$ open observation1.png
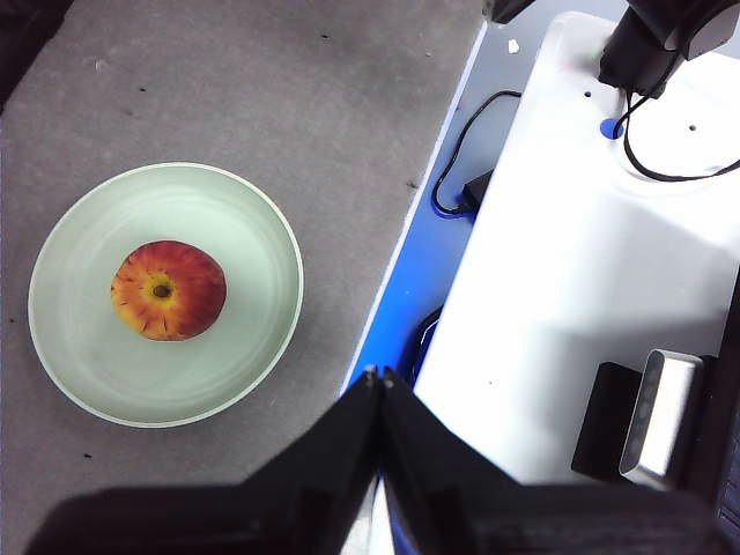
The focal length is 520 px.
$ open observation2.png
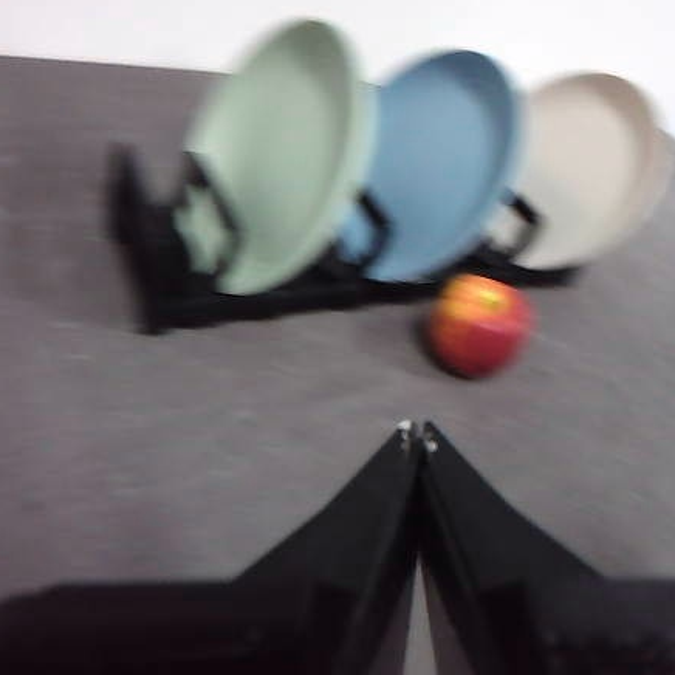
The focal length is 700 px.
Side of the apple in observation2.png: right.
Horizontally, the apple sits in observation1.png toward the left.
